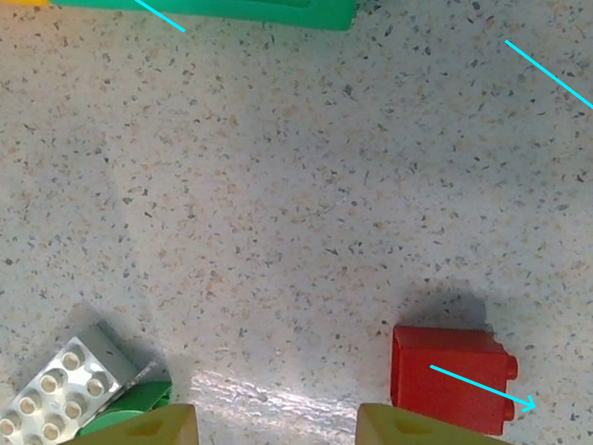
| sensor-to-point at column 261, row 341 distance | 21.8 centimeters. |
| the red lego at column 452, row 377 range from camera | 17.8 centimeters. |
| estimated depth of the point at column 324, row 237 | 21.2 centimeters. |
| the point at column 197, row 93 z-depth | 21.5 centimeters. |
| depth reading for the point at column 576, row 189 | 20.0 centimeters. |
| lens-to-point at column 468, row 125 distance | 20.3 centimeters. |
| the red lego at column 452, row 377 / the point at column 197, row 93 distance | 15.7 centimeters. |
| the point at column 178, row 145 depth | 21.7 centimeters. |
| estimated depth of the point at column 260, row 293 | 21.7 centimeters. |
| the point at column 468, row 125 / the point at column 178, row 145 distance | 12.4 centimeters. |
